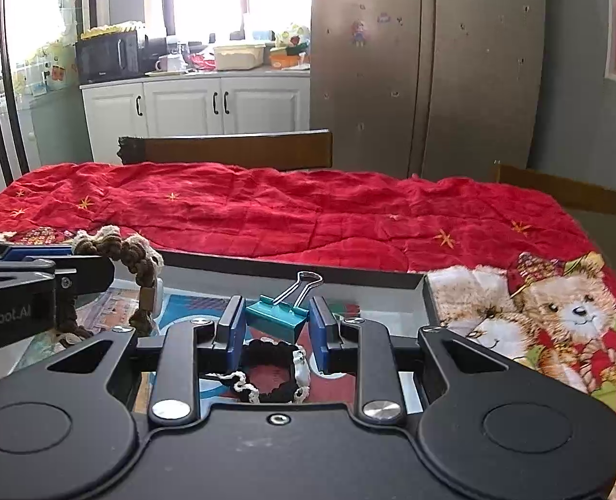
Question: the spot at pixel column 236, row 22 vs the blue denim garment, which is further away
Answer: I can't tell, because I don't see any blue denim garment.

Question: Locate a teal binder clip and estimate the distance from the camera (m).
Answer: column 278, row 313, 0.142 meters

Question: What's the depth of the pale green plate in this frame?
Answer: No pale green plate in view, so I can't say.

